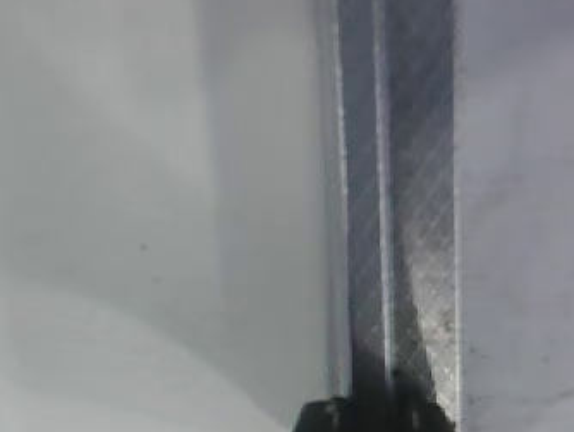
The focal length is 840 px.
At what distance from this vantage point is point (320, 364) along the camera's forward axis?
0.122 meters

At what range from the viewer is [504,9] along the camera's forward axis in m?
0.110

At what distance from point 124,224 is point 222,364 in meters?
0.024

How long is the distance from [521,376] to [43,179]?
0.072 metres

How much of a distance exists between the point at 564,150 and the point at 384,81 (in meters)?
0.027

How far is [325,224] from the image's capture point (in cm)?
11.8

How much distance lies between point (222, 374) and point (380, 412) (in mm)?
23

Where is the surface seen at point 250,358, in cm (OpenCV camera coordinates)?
(-0.5, 2.0, 12.1)

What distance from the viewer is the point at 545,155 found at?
0.378 ft

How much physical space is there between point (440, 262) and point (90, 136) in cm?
5.0

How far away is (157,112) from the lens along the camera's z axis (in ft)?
0.365

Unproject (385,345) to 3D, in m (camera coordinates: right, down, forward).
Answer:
(0.014, 0.019, 0.120)

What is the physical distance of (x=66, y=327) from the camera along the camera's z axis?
0.385 ft

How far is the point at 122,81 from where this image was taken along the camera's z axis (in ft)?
0.360

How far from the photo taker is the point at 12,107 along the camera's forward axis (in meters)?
0.110

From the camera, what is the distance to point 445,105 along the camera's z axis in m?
0.113

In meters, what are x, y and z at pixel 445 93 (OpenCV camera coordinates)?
(0.021, -0.016, 0.113)
